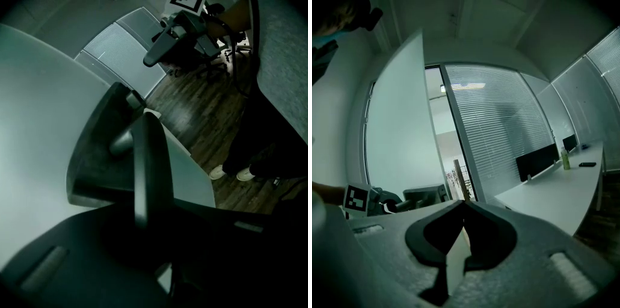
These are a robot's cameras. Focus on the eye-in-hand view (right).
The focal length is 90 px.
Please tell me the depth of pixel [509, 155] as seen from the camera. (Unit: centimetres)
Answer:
75.2
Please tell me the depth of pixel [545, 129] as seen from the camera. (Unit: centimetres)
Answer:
94.1
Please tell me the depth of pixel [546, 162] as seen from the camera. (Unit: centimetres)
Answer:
79.6
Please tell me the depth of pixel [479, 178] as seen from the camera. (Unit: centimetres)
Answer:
66.3
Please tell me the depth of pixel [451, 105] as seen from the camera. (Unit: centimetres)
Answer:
68.7
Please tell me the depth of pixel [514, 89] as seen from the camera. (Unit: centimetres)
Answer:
91.4
